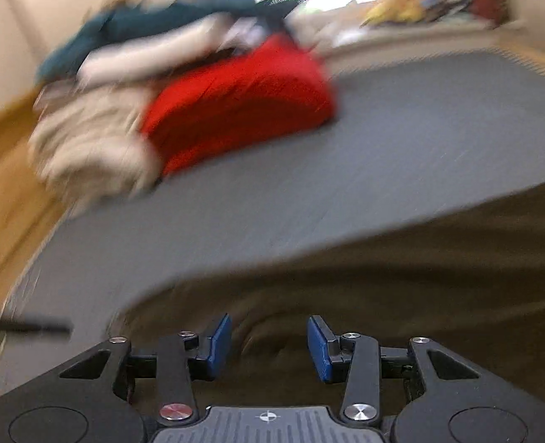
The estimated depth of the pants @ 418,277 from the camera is 361 mm.
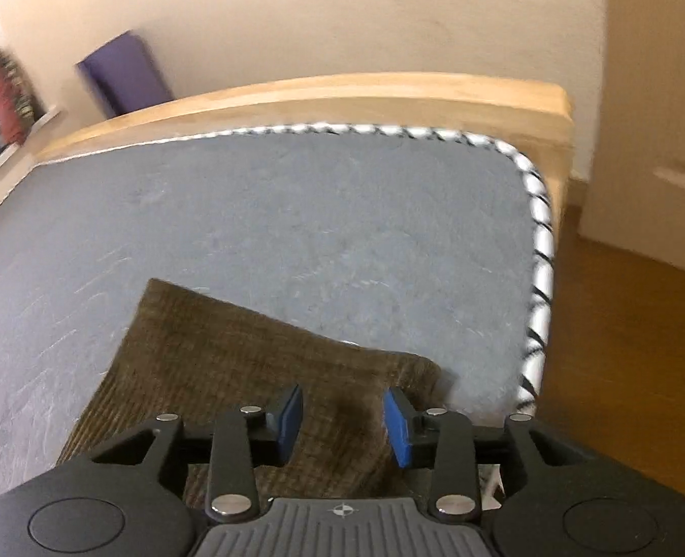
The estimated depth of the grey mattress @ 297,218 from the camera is 339 mm.
